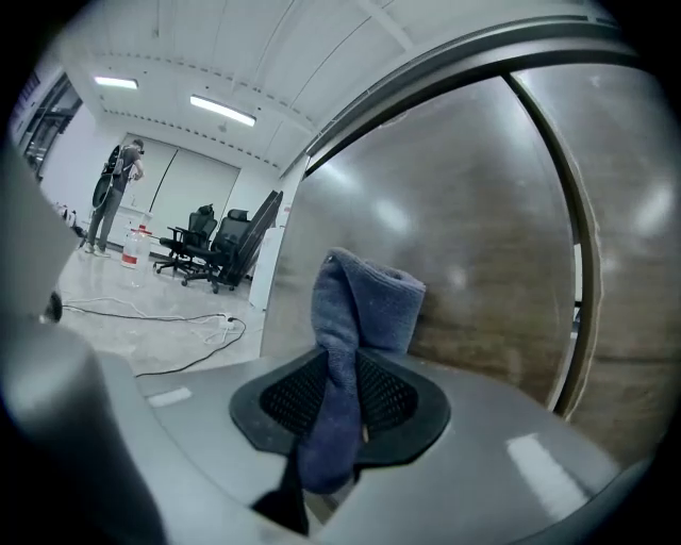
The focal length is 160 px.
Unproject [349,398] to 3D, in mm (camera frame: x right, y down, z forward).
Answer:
(3, 89, 93)

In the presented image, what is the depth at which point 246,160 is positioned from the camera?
283.5cm

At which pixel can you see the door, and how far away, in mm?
(479, 214), 70 mm

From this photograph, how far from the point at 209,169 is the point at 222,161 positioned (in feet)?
1.15

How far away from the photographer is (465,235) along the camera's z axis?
75 millimetres

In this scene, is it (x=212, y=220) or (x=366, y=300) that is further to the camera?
(x=212, y=220)

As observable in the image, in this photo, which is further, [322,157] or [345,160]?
[322,157]

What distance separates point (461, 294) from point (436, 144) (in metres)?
0.11

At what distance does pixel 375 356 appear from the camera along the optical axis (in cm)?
9.0

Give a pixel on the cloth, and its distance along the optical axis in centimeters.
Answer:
(356,310), 10.4 centimeters

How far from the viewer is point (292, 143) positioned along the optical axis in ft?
7.96

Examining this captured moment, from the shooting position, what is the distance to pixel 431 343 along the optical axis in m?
0.08

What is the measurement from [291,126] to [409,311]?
125.88 inches

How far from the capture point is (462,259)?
74 mm

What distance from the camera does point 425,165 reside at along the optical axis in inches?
3.99

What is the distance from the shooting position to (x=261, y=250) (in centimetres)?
155.4

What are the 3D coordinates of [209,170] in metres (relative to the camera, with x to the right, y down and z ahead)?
(-2.922, -2.125, 2.470)

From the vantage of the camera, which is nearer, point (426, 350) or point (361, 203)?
point (426, 350)
